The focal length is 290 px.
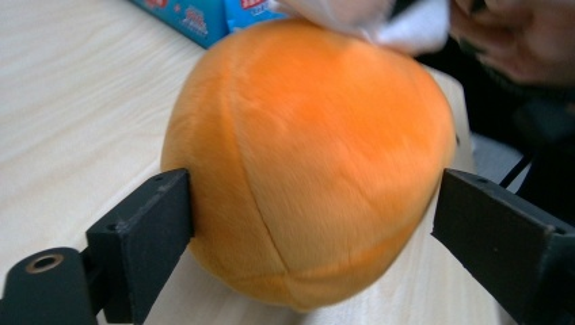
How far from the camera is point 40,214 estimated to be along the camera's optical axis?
0.14 metres

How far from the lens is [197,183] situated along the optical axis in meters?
0.09

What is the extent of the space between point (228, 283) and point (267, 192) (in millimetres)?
33

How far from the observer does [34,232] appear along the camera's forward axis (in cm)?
13.8

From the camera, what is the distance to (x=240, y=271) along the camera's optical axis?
8.4 centimetres

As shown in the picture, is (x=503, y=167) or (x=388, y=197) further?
(x=503, y=167)

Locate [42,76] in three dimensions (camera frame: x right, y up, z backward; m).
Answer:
(-0.174, 0.061, -0.208)

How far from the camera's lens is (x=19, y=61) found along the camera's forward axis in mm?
213

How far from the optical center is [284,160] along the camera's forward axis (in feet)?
0.27

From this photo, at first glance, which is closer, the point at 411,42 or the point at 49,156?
the point at 411,42

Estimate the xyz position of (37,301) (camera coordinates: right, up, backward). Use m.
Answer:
(-0.040, -0.023, -0.047)

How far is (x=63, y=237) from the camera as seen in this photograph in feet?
0.46

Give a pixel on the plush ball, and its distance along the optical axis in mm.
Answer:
(305,156), 83 mm

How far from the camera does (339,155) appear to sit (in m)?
0.08

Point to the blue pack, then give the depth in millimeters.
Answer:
(204, 15), 264 millimeters

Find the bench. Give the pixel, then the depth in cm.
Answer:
[75,88], 20.8 cm

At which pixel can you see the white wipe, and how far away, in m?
[380,16], 0.100 m

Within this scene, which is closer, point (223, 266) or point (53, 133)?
point (223, 266)

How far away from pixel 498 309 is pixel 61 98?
1.016 ft

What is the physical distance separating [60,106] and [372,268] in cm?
21.7

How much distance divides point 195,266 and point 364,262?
0.301ft
